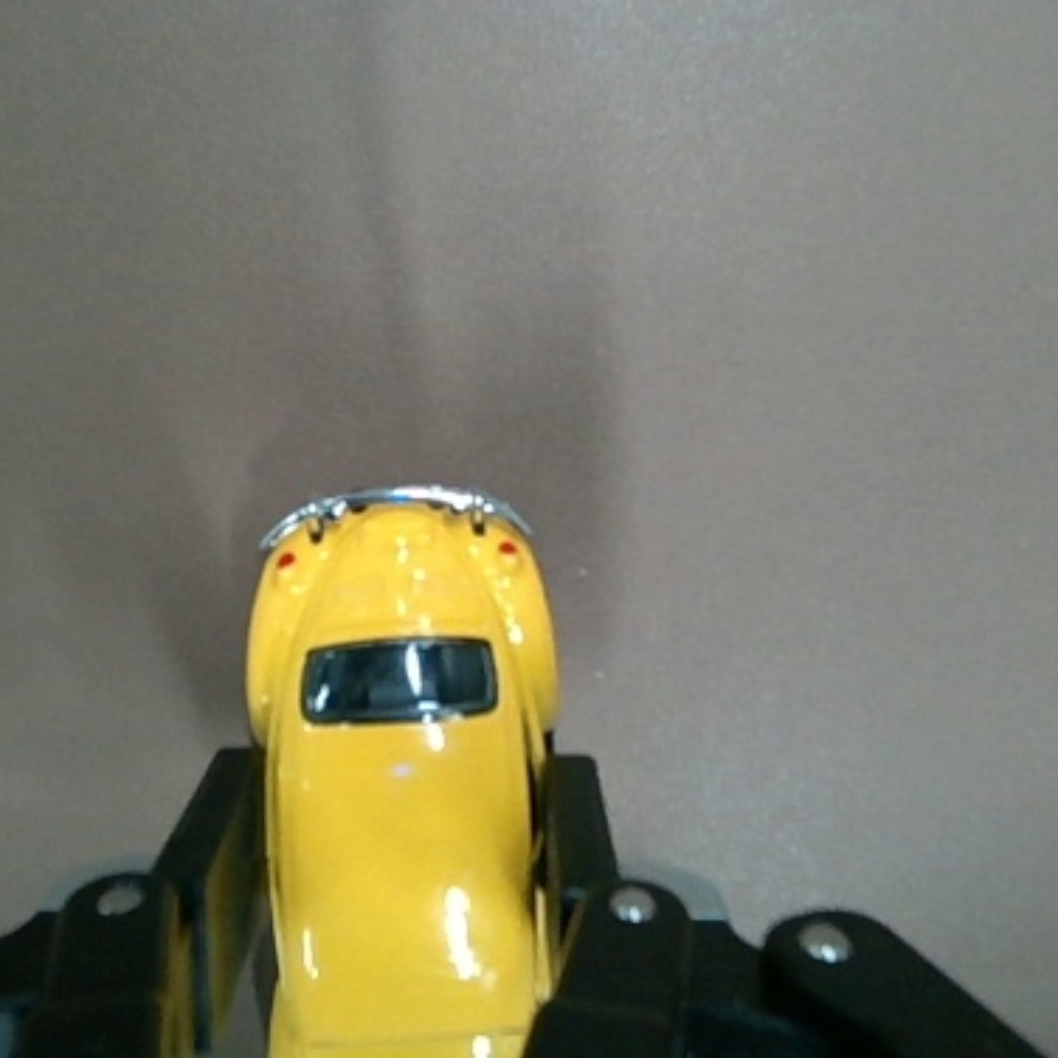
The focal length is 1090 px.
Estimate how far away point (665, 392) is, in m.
0.174
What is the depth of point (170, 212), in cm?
17.0
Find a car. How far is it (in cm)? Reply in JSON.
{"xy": [403, 642], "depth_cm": 14.7}
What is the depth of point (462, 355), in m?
0.173
